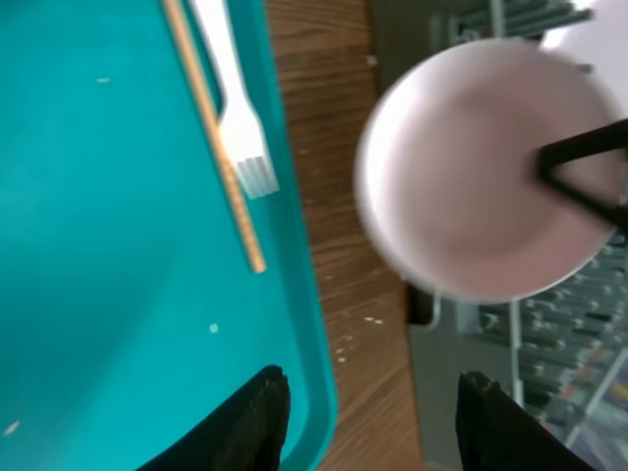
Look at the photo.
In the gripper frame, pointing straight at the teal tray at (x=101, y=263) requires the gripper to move down.
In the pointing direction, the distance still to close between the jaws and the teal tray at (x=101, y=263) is 10.9 cm.
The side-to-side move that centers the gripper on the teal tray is 13.3 cm left.
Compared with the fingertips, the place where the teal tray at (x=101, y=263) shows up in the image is higher.
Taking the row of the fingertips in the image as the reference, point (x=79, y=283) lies above it.
